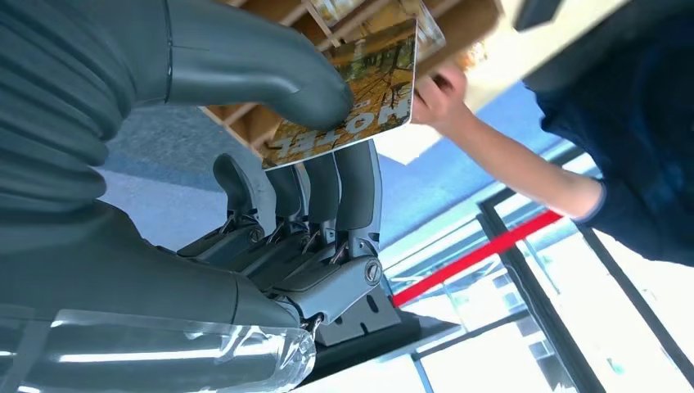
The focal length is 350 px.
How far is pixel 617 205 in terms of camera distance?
534 millimetres

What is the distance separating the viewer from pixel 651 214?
535mm

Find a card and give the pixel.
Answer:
(383,83)

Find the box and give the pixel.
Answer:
(270, 124)
